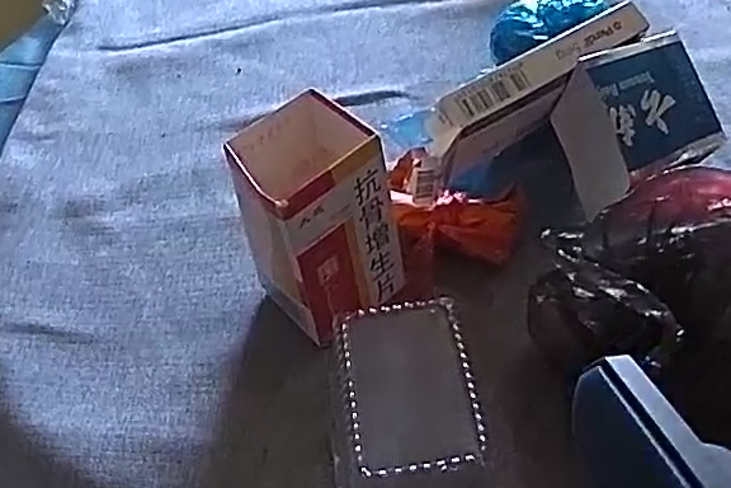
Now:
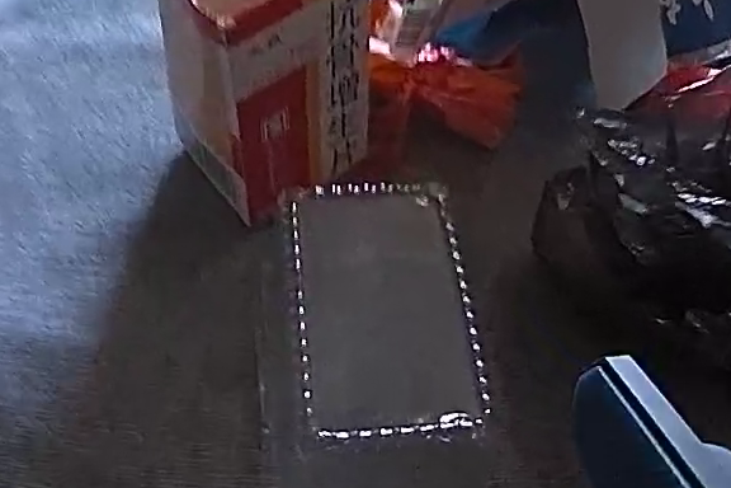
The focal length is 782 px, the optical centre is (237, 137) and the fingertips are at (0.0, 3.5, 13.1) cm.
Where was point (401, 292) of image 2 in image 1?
[426, 381]
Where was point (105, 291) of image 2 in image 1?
[216, 404]
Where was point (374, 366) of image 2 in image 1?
[411, 435]
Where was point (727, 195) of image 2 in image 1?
[641, 278]
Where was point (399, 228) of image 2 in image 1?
[420, 333]
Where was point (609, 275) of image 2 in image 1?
[578, 345]
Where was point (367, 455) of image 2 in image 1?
out of view
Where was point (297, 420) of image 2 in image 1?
[355, 475]
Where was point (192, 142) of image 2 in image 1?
[271, 288]
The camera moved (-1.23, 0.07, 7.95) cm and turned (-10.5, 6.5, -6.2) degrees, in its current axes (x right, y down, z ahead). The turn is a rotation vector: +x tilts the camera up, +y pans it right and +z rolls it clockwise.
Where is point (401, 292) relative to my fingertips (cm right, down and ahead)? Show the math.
Match in image 1: (426, 381)
Lens distortion: large, but it mostly cancels out here
Without the rotation = (426, 381) rotated by (10.5, -6.5, 6.2) degrees = (310, 241)
Disparity in x = 310 - 401 = -91 px
Pixels from centre = 310 - 237 = 73 px
Depth = (focal length * move right - pixels from centre * move ahead) / disparity = (782 * (-1.23) - 73 * 7.95) / (-91) = (-961.86 - 580.35) / (-91) = -1542.21 / (-91) = 16.9 cm
Right of the camera: about 3.7 cm
Down from the camera: about 3.5 cm
Offset = (right, down, depth) - fingertips = (3.7, 3.5, 16.9) - (0.0, 3.5, 13.1) = (3.7, 0.0, 3.8) cm
Between the fingers? no
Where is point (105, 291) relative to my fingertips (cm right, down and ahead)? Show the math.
Match in image 1: (216, 404)
Lens distortion: too large to triangulate
Estimated depth: about 22.0 cm
Right of the camera = (x - centre x) * depth / focal length = (105 - 237) * 22.0 / 782 = -3.7 cm
Down from the camera = (y - centre y) * depth / focal length = (291 - 137) * 22.0 / 782 = 4.3 cm
Offset = (right, down, depth) - fingertips = (-3.7, 4.3, 22.0) - (0.0, 3.5, 13.1) = (-3.7, 0.8, 8.9) cm
Between the fingers? no
